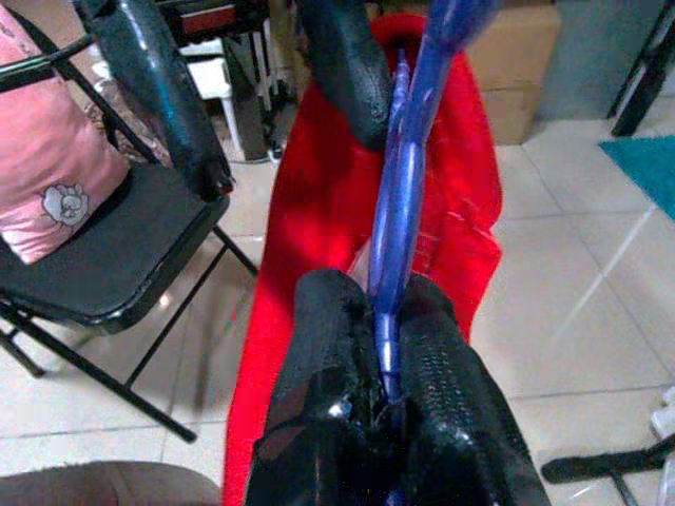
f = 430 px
Prompt: Of the blue stem at (x=400, y=244) and the spot at (x=37, y=337), which has the smaller depth?
Response: The blue stem at (x=400, y=244)

Prompt: Give an estimate of the distance between the spot at (x=495, y=208) and the blue stem at (x=400, y=244).
Response: Approx. 3.3 inches

Prompt: Find the depth of the spot at (x=75, y=217).
Response: Approx. 30.1 inches

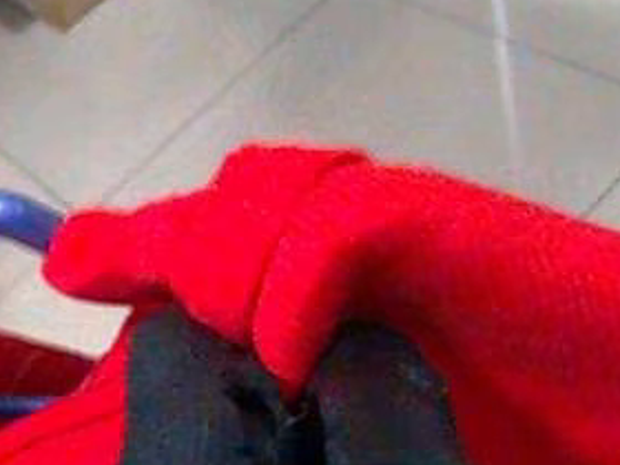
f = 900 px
Prompt: Give an estimate of the distance between the spot at (x=187, y=202) and the red shirt at (x=384, y=273).
Response: Approx. 1.0 inches

Prompt: Find the depth of the spot at (x=503, y=231).
Response: Approx. 3.5 inches

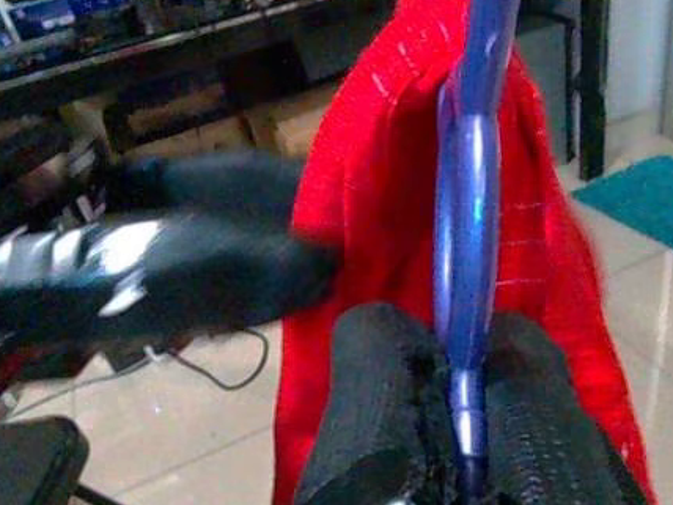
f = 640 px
Prompt: Give an estimate of the distance between the spot at (x=558, y=315) and the spot at (x=161, y=320).
Response: Approx. 3.2 inches

Prompt: Find the depth of the spot at (x=530, y=416).
Response: Approx. 2.6 inches

